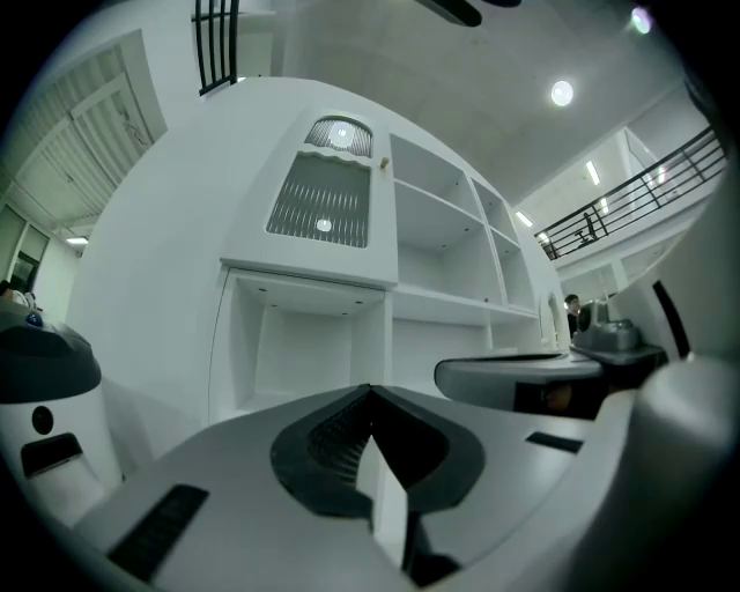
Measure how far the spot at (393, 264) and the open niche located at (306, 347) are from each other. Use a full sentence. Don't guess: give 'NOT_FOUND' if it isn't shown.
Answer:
The spot at (393, 264) and the open niche located at (306, 347) sit about 34.5 cm from each other.
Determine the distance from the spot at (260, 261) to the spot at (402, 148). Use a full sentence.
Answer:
The real-world distance between the spot at (260, 261) and the spot at (402, 148) is approximately 71.2 cm.
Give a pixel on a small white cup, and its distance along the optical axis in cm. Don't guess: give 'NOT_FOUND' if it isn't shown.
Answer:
NOT_FOUND
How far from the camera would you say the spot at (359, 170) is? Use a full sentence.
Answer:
The spot at (359, 170) has a depth from the camera of 36.5 cm.
